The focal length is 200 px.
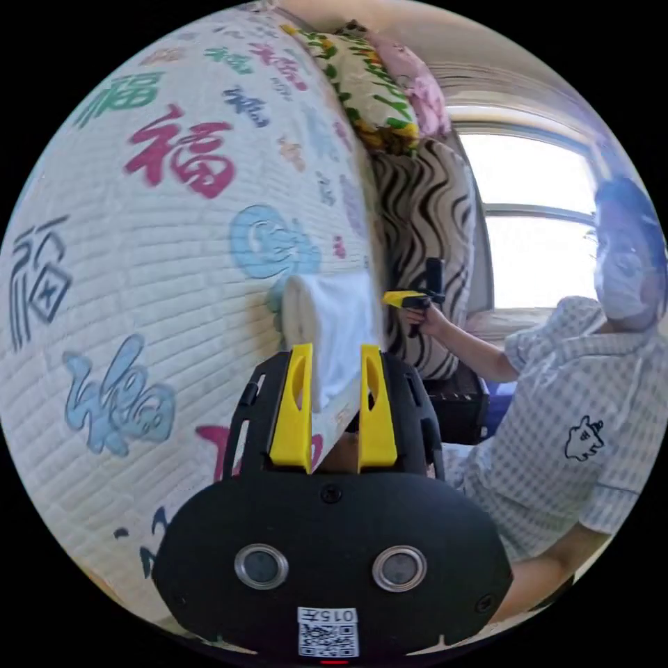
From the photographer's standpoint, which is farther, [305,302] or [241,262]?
[305,302]

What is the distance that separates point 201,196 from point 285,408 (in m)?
0.168

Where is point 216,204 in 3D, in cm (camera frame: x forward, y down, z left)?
(11.9, -11.2, 9.9)

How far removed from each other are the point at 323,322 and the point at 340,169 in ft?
1.288

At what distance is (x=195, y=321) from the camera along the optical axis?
0.395ft

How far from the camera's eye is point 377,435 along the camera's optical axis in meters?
0.068

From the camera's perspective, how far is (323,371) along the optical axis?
0.684 feet

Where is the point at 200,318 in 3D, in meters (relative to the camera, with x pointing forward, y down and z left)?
(0.124, -0.017, 0.101)

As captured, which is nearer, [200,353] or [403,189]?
[200,353]

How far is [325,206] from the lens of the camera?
27.4 centimetres

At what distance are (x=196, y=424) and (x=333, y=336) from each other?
15.7 cm

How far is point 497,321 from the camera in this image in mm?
788

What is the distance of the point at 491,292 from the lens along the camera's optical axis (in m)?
0.871

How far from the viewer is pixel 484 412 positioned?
1.632 feet

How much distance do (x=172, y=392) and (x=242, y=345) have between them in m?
0.072

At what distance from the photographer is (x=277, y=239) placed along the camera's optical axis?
187 mm

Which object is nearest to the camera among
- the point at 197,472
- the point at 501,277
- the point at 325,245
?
the point at 197,472

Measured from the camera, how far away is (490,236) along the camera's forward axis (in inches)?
34.90

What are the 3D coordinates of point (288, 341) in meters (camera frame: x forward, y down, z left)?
(0.203, 0.000, 0.050)

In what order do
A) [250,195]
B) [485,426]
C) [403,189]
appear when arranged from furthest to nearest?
1. [403,189]
2. [485,426]
3. [250,195]

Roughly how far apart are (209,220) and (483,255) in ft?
4.022

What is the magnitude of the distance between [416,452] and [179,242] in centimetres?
18.3

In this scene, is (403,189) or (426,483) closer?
(426,483)
